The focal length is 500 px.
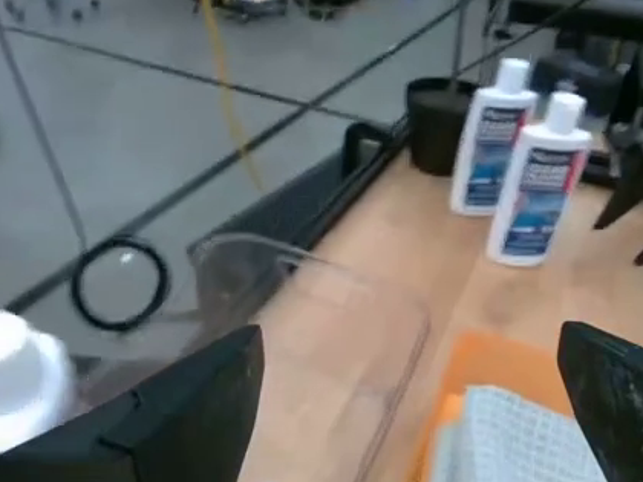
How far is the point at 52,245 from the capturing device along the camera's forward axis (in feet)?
6.281

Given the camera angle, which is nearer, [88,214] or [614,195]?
[614,195]

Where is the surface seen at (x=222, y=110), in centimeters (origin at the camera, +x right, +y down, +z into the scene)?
(-54.9, -73.2, 286.6)

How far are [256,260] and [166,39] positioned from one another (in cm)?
388.5

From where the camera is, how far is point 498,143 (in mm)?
525

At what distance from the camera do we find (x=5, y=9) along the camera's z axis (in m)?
4.193

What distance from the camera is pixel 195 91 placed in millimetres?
3072

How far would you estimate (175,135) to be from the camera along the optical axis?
2619 mm

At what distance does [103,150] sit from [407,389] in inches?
95.96

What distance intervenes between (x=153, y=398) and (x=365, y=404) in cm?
33.0

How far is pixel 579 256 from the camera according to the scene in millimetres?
527

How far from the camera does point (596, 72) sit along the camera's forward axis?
2.880 metres

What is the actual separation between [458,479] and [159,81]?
3.291 meters

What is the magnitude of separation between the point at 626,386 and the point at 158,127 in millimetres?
2818

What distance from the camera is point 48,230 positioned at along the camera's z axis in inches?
78.39

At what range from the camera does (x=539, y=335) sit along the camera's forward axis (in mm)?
435

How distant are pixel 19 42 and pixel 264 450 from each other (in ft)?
13.826

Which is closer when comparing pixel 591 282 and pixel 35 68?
pixel 591 282

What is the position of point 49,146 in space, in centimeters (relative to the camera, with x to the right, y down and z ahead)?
(-130.1, -45.6, 250.1)

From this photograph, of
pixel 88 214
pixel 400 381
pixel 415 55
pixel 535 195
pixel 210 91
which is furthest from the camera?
pixel 415 55

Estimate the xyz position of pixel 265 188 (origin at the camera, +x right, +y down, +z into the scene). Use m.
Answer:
(-0.241, -0.229, 2.230)

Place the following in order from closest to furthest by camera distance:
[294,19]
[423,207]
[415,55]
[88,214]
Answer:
[423,207] → [88,214] → [415,55] → [294,19]
